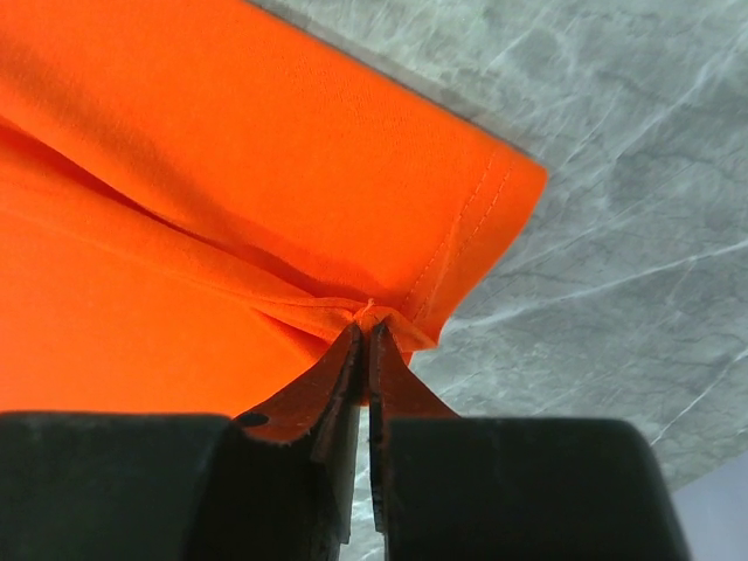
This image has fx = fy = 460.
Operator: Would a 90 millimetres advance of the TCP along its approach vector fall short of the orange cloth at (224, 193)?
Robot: No
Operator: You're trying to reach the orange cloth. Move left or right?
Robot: Left
